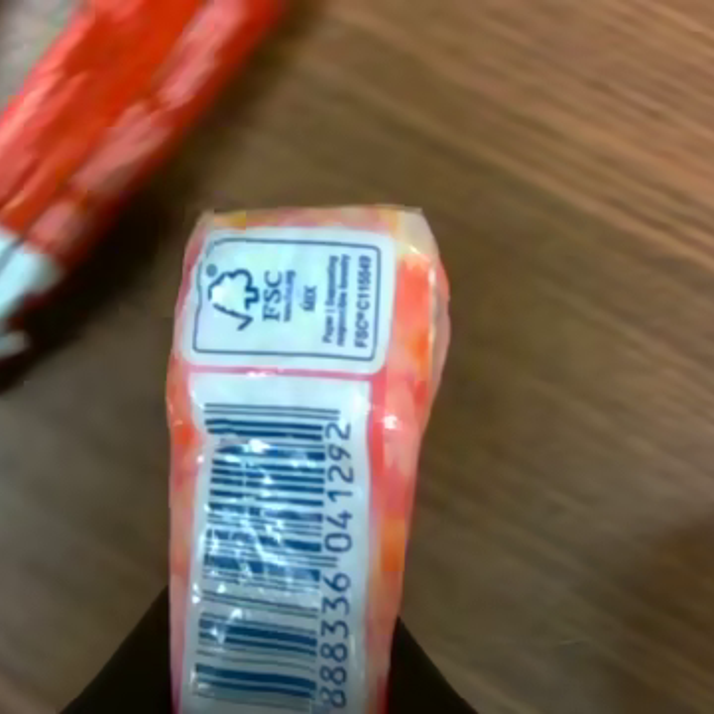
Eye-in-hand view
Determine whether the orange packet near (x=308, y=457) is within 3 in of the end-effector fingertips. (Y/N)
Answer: Y
